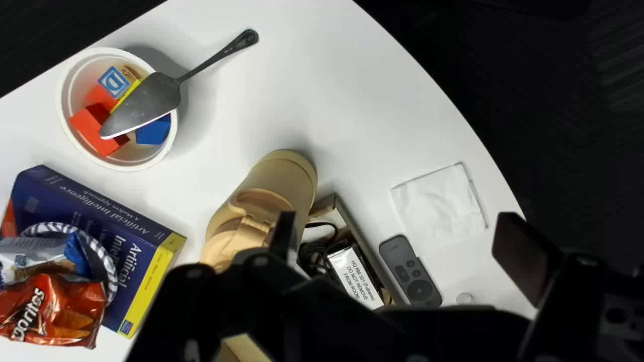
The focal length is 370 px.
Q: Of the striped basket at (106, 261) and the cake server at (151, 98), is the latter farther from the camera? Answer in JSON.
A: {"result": false}
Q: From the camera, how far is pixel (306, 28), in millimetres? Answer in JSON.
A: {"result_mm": 465}
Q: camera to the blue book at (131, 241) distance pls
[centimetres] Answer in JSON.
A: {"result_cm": 53.4}
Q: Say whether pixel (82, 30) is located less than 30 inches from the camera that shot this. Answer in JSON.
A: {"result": false}
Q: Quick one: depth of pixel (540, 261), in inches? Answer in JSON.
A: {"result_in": 5.0}
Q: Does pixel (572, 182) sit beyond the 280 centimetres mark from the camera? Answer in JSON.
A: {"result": false}
